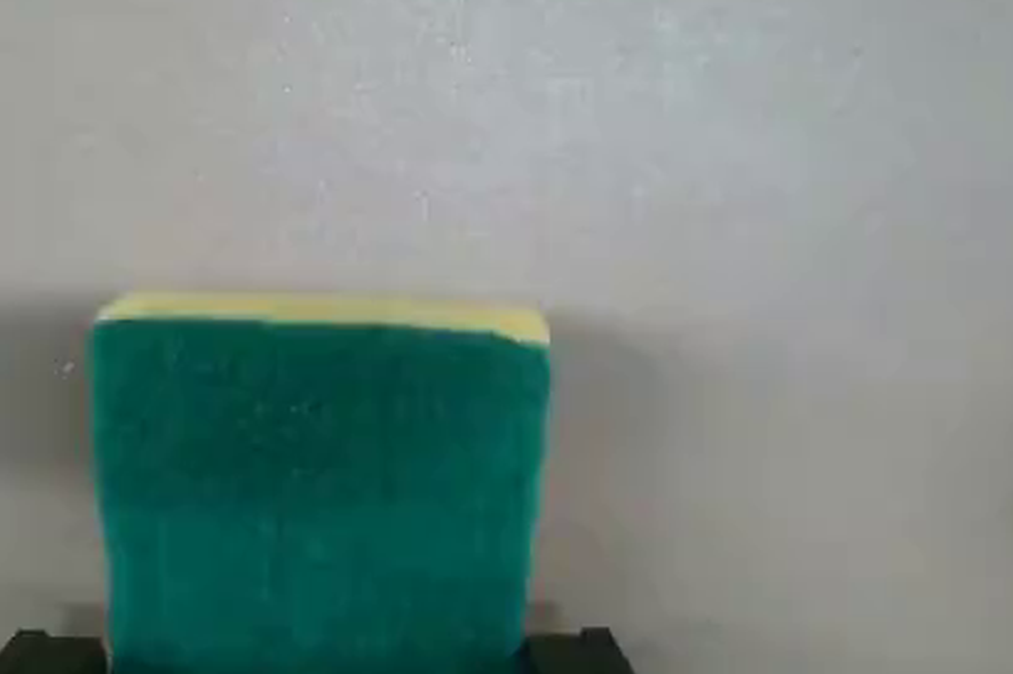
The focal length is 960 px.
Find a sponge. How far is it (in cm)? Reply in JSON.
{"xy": [318, 464], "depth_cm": 14.0}
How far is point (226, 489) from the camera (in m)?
0.141
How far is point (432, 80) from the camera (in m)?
0.161
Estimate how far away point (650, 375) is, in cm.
16.6
